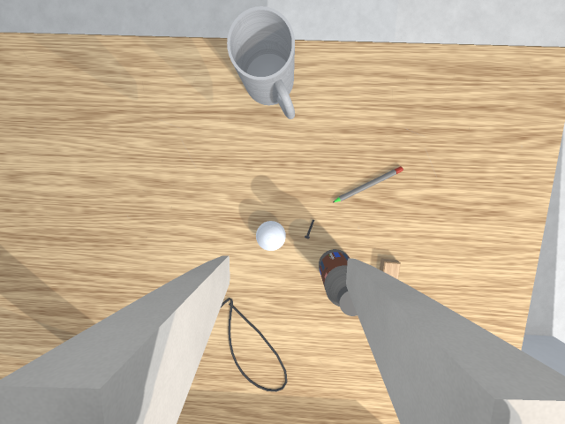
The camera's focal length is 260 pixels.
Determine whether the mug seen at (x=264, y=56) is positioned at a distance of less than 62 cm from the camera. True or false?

true

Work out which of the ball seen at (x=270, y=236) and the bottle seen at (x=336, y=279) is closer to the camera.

bottle

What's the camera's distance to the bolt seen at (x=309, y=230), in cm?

38.4

